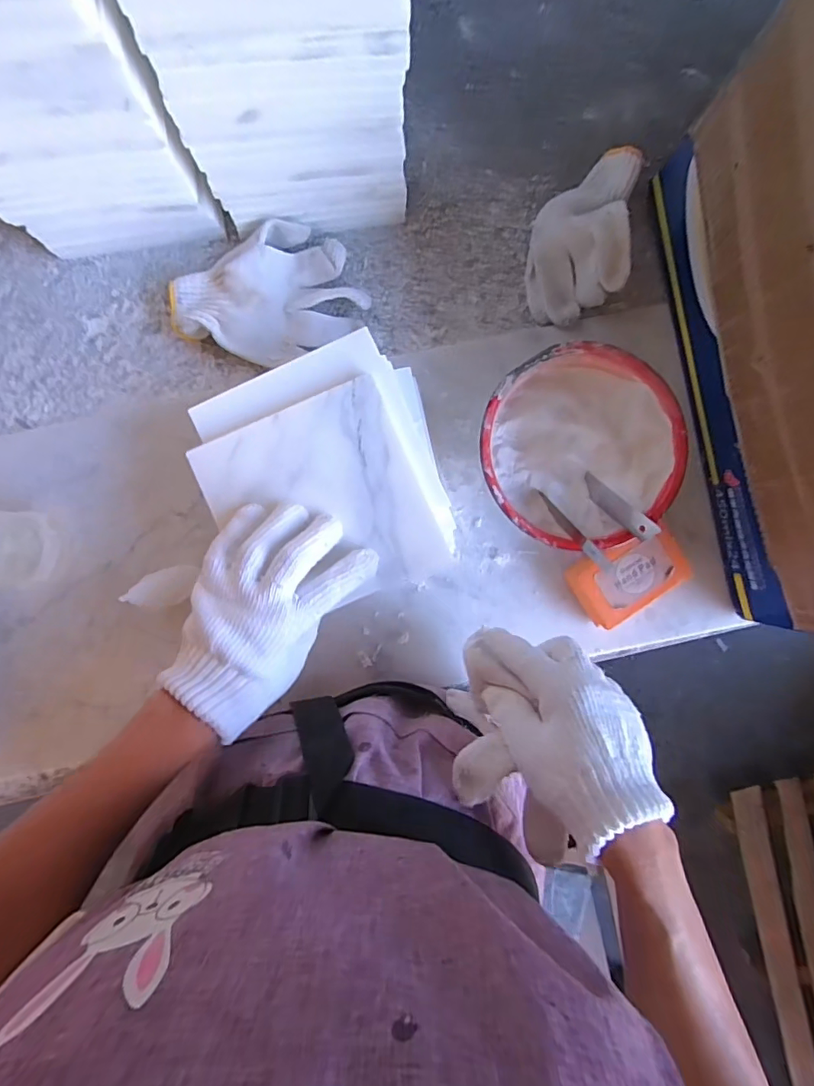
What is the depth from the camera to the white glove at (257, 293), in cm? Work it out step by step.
Edges: (179, 336), (345, 250)
Actual size across the line of sight: about 16.6 cm
Size in the image = sqrt((345 - 179)^2 + (336 - 250)^2) = 187 px
Focal length: about 500 px
Depth = focal length * actual size / size in the image = 500 * 16.6 / 187 = 44.4 cm
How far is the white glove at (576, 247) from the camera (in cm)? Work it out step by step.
Edges: (637, 149), (538, 324)
Actual size across the line of sight: about 17.4 cm
Size in the image = sqrt((637 - 538)^2 + (324 - 149)^2) = 201 px
Depth = focal length * actual size / size in the image = 500 * 17.4 / 201 = 43.3 cm
